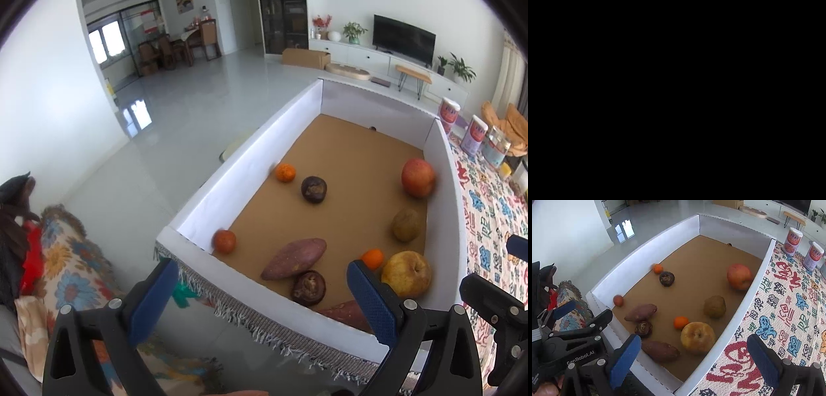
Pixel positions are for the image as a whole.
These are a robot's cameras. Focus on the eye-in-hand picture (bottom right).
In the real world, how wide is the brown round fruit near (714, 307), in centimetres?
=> About 5.0cm.
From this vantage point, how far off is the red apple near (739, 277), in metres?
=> About 0.278m.
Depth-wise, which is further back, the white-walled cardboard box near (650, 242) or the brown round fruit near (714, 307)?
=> The white-walled cardboard box.
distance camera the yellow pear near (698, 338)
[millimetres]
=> About 216mm.
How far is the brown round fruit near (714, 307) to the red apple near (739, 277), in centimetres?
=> About 9.4cm.
